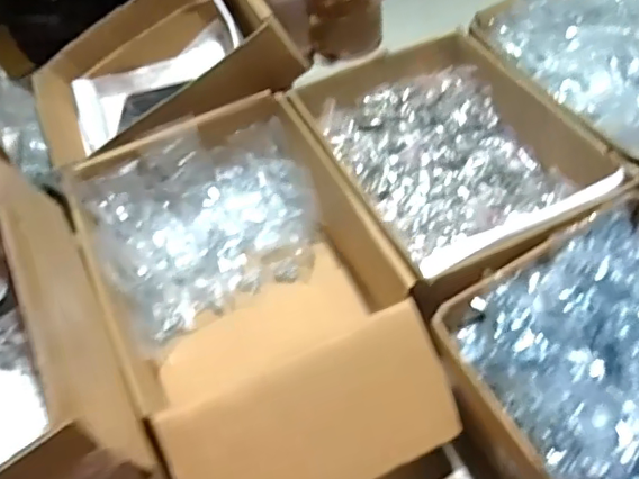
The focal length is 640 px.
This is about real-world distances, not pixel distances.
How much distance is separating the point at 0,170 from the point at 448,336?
0.402 m

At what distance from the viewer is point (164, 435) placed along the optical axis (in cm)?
50.8

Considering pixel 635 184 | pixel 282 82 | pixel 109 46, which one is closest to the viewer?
pixel 635 184

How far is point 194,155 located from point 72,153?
0.157m

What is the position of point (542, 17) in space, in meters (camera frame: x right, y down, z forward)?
(0.282, -0.281, 0.781)

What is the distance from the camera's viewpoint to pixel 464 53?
0.781 metres

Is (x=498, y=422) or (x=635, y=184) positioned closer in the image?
(x=498, y=422)

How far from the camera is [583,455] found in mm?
459

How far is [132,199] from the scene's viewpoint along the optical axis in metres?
0.720

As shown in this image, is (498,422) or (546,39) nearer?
(498,422)

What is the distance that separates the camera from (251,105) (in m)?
0.725

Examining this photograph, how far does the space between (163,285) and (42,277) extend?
8.31 inches

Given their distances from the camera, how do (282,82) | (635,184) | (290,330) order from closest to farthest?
(635,184) < (290,330) < (282,82)

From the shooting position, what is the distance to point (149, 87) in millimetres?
873

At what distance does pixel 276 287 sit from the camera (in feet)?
2.333

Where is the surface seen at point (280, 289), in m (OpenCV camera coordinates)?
(-0.042, 0.054, 0.709)

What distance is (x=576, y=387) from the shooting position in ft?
1.650

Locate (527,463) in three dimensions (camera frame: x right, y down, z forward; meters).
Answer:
(0.152, 0.164, 0.472)

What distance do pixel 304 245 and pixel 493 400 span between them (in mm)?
292

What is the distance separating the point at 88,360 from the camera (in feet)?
1.592

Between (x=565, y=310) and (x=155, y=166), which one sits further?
(x=155, y=166)

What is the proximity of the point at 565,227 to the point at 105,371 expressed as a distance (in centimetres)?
40.7

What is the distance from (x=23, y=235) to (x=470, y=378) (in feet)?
1.191
